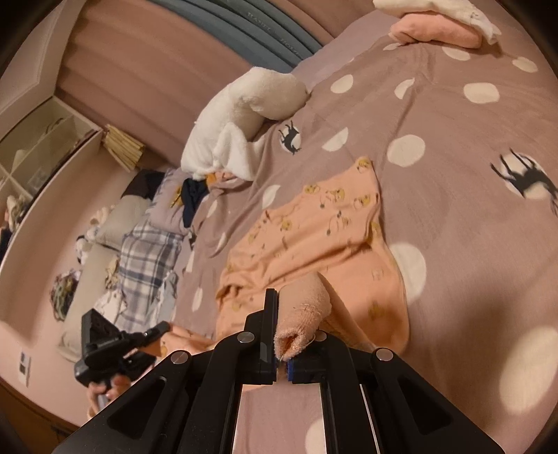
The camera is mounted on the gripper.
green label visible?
no
